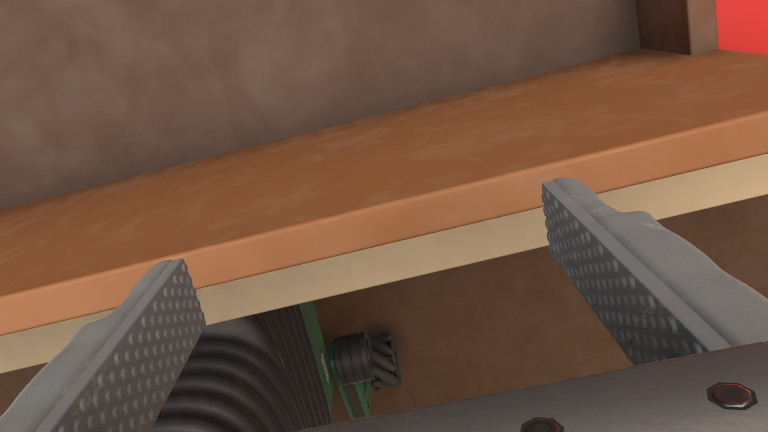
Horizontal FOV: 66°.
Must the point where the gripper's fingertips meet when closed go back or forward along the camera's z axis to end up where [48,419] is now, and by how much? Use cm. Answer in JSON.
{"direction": "back", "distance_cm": 7.4}

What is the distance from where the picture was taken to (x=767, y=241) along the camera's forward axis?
132.0 cm

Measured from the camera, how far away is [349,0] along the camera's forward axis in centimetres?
43.0

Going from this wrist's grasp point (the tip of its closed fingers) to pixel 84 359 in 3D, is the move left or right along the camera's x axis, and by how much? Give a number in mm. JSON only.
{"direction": "left", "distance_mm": 60}

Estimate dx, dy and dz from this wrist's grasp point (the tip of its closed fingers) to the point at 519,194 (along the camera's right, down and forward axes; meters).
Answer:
(0.061, -0.021, 0.059)

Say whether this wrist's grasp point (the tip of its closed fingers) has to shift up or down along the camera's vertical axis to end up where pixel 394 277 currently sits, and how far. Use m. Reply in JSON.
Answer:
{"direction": "down", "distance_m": 0.041}

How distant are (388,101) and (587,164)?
0.778 ft

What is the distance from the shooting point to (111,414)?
0.419 ft

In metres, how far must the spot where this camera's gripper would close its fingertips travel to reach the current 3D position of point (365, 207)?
0.064

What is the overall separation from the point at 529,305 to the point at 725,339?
131.3 centimetres

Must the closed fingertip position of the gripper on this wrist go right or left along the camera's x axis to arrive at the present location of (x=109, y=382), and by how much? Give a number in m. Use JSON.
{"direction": "left", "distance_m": 0.055}

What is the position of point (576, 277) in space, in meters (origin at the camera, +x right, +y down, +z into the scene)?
(0.052, 0.017, 0.160)

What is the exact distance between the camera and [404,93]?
0.453 meters

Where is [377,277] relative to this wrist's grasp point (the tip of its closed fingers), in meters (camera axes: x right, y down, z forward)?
(-0.001, 0.041, 0.333)

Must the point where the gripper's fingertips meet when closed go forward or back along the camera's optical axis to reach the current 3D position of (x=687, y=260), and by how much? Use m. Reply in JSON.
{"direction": "back", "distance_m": 0.070}

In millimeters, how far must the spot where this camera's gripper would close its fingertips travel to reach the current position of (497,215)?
82

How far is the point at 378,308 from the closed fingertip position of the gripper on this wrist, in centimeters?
118.7

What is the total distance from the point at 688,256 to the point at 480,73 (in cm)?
35.2

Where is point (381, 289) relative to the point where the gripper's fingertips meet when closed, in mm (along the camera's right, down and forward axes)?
(-1, 153, 1154)

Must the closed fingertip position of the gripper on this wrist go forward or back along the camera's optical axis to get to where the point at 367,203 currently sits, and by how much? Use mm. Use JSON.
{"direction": "forward", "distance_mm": 66}
